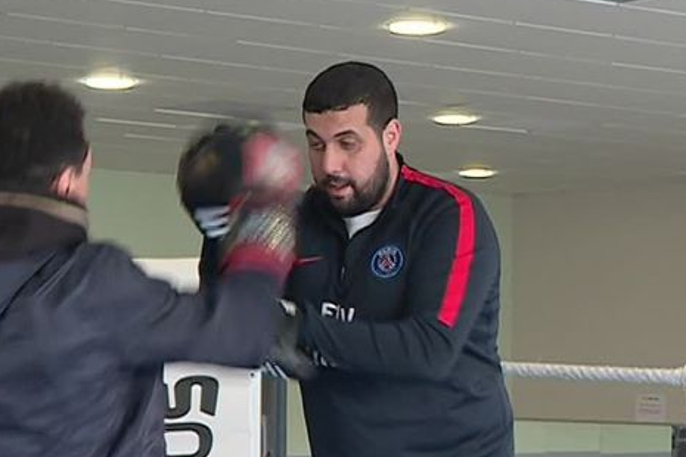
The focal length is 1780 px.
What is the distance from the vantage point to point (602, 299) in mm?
11297

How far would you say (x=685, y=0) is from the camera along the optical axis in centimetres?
540

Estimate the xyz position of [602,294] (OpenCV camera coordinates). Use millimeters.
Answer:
(1640, 415, 11305)

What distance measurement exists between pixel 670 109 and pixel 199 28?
2.70m

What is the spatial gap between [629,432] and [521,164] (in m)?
2.66

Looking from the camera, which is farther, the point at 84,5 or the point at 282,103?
the point at 282,103

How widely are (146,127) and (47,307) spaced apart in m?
6.16

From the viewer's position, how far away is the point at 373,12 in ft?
18.2

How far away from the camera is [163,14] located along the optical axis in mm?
5595

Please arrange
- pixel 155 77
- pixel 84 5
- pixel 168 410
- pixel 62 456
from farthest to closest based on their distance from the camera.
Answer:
pixel 155 77
pixel 84 5
pixel 168 410
pixel 62 456

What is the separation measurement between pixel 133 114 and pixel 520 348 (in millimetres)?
4592

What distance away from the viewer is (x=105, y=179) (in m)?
9.99

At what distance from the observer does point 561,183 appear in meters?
11.0

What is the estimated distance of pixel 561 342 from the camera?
37.8ft

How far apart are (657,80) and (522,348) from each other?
4.93m

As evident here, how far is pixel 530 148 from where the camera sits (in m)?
9.18

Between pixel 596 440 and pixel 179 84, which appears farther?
pixel 596 440

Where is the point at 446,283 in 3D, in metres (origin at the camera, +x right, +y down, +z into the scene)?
(0.16, 0.08, 2.74)

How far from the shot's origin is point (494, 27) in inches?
230

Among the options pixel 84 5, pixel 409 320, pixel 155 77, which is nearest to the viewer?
pixel 409 320

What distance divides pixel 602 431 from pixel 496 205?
1644mm

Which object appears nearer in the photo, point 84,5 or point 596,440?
point 84,5

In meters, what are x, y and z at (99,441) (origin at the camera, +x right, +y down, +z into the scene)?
(-0.31, 0.27, 2.29)
